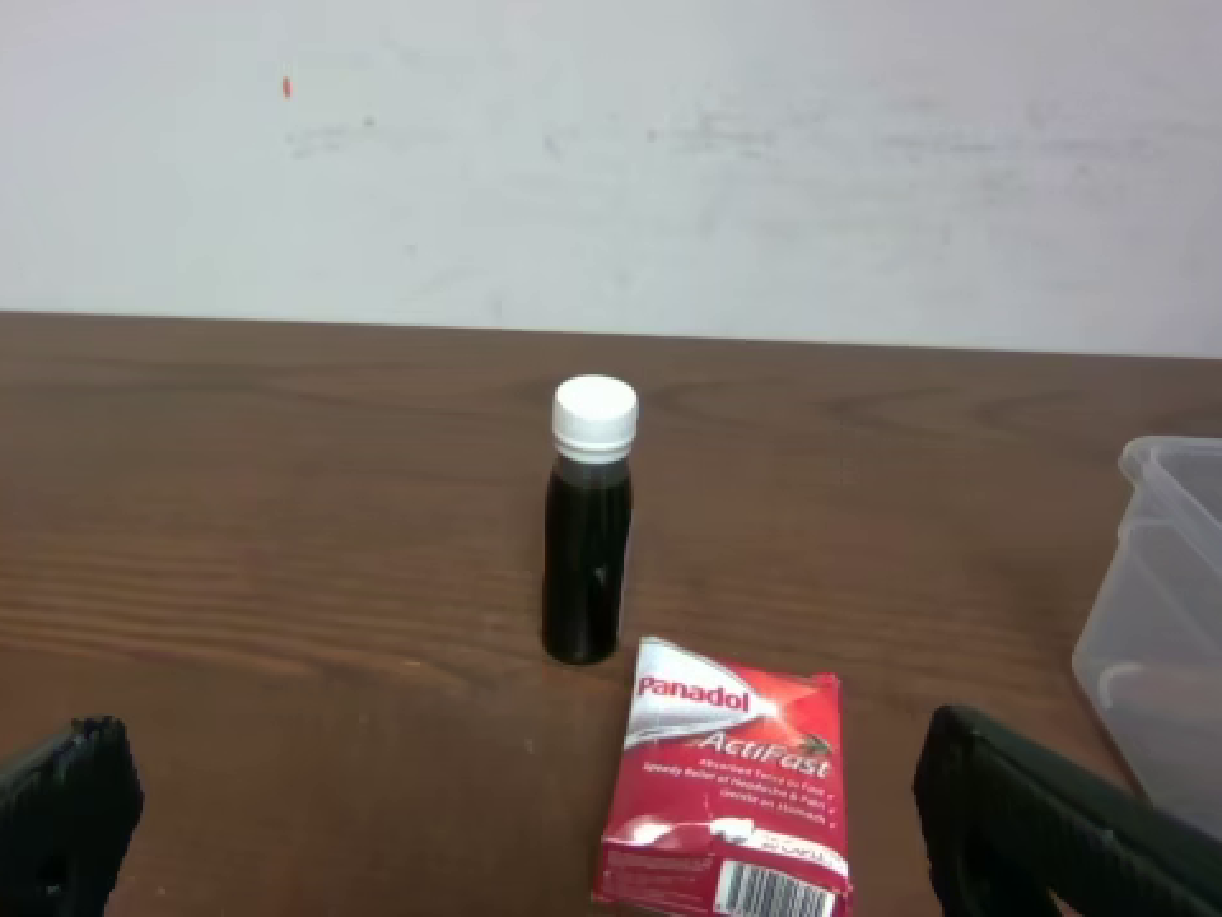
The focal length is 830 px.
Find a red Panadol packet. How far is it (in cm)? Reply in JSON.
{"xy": [724, 836], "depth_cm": 23.2}
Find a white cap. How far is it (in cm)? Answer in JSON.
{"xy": [594, 403], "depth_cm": 28.7}
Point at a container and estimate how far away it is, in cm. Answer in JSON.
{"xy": [1195, 658], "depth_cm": 25.3}
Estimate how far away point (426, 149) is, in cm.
55.4
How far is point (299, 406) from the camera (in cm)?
51.9
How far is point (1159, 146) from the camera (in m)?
0.511
